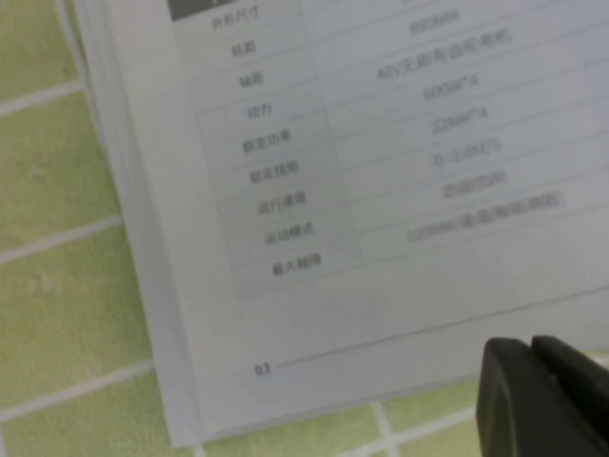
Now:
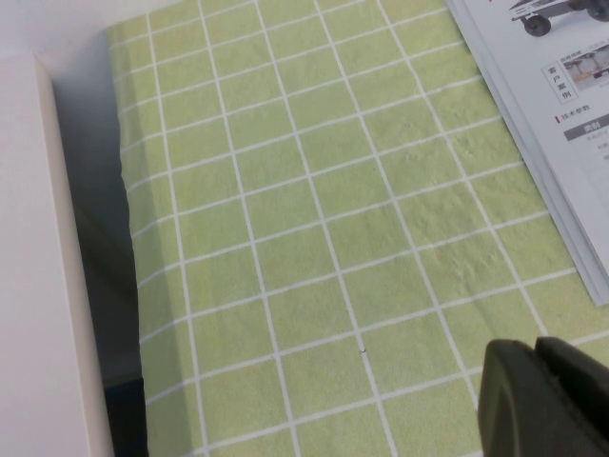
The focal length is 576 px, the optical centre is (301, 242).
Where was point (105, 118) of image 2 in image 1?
out of view
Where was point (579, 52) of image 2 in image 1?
out of view
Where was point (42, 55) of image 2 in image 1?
out of view
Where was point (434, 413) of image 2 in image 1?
out of view
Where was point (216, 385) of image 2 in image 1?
out of view
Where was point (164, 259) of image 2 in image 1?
out of view
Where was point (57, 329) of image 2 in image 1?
out of view
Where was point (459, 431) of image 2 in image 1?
out of view
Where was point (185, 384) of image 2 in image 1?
out of view
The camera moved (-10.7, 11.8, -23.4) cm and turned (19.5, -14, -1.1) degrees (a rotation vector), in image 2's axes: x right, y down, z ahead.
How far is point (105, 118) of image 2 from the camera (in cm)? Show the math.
In image 1: out of view, so can't triangulate
Depth ≈ 64.1 cm
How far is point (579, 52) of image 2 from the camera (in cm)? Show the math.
In image 1: out of view, so can't triangulate
Depth ≈ 41.3 cm
